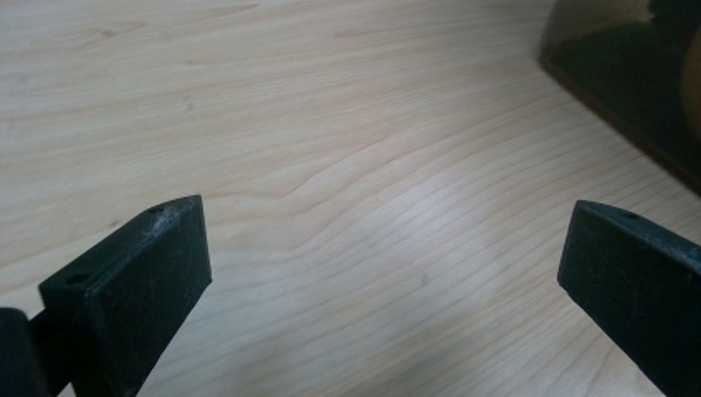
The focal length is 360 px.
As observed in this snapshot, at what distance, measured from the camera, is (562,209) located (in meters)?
0.16

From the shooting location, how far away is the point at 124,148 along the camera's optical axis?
0.16m

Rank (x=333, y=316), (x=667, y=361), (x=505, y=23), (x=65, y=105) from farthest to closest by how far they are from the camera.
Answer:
1. (x=505, y=23)
2. (x=65, y=105)
3. (x=333, y=316)
4. (x=667, y=361)

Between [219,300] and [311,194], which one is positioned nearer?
[219,300]

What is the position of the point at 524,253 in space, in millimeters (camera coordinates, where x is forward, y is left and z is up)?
(144, -70, -22)

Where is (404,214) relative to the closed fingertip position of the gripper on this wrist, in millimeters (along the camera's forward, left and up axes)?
(38, -13, 1)

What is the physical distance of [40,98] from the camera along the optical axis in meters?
0.18

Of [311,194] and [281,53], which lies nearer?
[311,194]

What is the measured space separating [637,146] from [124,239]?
22.5 cm

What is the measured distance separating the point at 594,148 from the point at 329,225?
0.14m

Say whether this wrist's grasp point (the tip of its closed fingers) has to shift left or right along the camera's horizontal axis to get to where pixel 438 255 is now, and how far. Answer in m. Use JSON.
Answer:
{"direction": "right", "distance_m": 0.025}

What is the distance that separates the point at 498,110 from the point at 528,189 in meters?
0.05

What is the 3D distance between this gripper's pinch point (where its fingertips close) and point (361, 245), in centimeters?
3.1

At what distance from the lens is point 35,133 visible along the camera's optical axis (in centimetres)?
16.7

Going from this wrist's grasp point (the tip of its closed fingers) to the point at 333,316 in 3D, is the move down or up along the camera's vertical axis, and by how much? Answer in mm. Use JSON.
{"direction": "down", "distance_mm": 34}

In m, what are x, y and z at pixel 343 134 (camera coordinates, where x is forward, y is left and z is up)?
(0.176, 0.004, 0.031)

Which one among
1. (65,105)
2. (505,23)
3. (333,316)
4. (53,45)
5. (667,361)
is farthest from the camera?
(505,23)

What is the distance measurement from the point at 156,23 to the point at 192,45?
0.04m

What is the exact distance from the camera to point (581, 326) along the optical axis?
0.13m

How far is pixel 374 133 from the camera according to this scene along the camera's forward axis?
0.18 m

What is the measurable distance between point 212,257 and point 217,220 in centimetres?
1.6

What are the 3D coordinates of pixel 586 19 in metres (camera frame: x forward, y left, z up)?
(0.257, -0.170, 0.130)

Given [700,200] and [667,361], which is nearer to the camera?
[667,361]

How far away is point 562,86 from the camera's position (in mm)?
209

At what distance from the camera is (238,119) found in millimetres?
179

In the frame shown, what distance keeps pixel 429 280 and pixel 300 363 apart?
0.06 m

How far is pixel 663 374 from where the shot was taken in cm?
6.1
